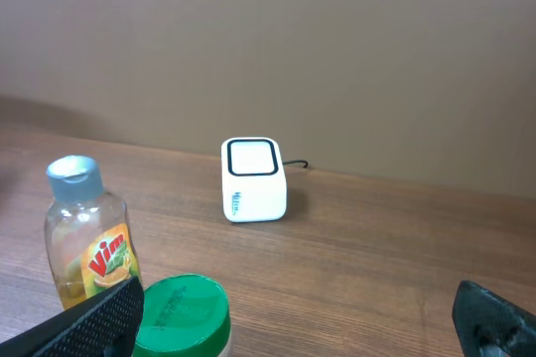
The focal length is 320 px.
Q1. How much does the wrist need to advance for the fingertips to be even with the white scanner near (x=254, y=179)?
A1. 0.333 m

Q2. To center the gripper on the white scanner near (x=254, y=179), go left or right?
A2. Left

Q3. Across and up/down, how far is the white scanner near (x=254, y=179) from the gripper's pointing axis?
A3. Left: 0.063 m, down: 0.118 m

